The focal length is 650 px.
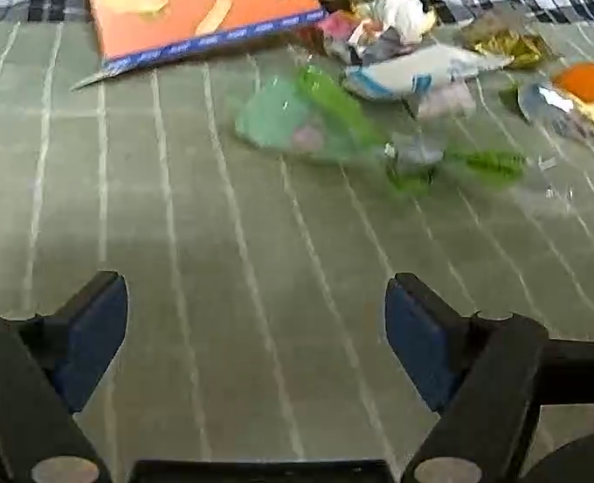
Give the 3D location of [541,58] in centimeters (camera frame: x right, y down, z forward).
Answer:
(17.0, -12.1, 41.7)

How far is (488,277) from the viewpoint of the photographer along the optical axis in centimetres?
28.5

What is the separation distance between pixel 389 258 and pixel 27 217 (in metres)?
0.159

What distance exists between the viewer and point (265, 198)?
30.6cm

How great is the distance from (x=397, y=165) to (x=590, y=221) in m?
0.110

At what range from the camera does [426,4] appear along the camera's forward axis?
502 mm

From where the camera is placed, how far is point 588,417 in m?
0.230

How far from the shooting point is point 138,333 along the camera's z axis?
0.778ft

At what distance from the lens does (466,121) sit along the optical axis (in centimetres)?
38.1

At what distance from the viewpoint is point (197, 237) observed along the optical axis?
280 millimetres

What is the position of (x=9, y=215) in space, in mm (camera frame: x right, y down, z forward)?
(-125, -8, 267)

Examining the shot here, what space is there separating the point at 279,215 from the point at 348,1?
0.223m

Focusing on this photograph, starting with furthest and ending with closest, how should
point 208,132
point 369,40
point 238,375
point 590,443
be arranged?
1. point 369,40
2. point 208,132
3. point 238,375
4. point 590,443

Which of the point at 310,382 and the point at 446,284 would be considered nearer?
the point at 310,382

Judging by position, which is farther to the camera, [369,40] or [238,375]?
[369,40]

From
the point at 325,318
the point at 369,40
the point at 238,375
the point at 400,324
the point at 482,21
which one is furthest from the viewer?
the point at 482,21

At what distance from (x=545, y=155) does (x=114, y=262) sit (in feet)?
0.832

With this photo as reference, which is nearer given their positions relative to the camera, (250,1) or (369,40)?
(250,1)

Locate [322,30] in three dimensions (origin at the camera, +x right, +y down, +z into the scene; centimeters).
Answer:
(1.7, -13.0, 39.0)

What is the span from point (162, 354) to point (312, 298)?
6.6 cm

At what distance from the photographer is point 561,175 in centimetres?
35.5

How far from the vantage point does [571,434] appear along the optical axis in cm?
22.3

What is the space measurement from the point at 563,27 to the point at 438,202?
27.8 cm
